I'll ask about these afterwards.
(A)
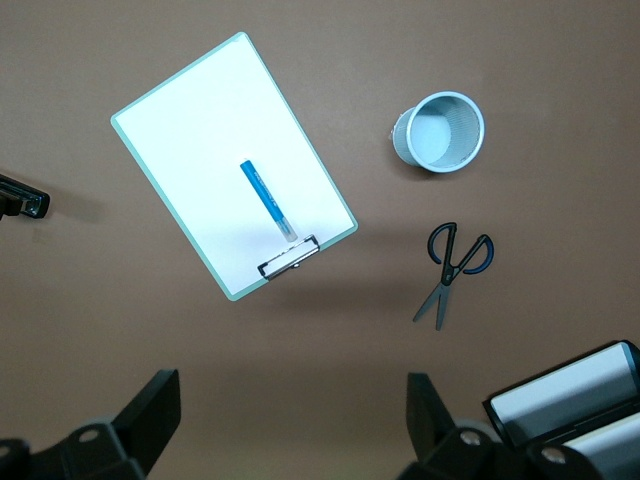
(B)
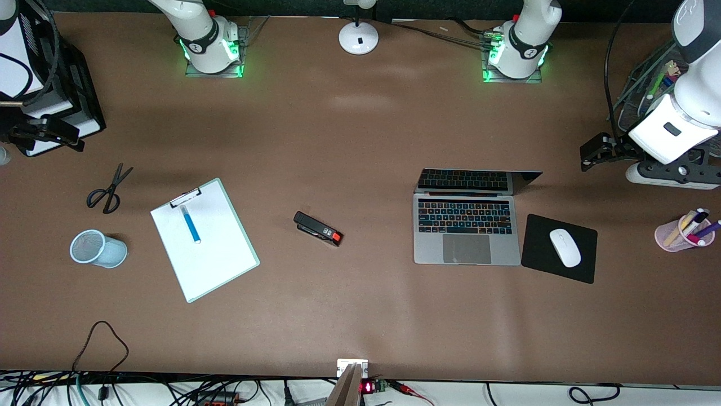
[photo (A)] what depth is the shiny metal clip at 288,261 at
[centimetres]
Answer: 56.3
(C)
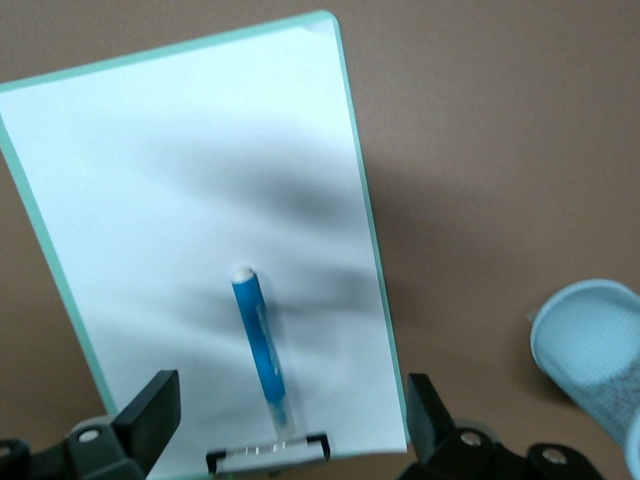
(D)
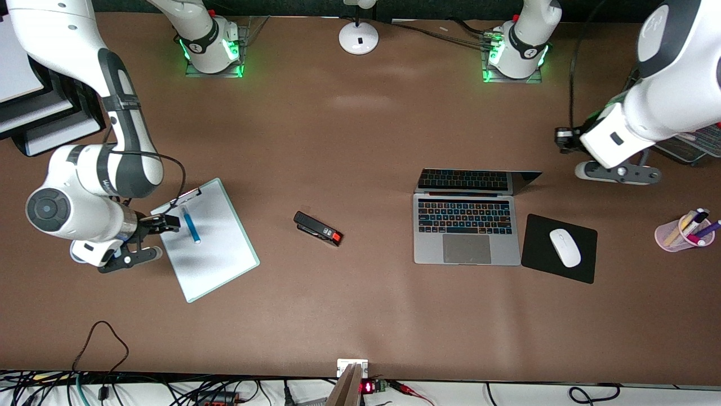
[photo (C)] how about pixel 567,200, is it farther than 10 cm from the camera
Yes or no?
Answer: Yes.
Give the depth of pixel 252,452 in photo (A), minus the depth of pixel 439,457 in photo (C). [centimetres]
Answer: 53.3
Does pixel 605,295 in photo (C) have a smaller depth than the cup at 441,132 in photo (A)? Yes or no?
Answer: Yes.
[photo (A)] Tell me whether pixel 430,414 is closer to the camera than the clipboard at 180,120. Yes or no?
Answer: Yes.
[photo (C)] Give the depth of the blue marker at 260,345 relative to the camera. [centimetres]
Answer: 26.4
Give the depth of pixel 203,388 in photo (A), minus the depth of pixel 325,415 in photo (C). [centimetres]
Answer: 31.6
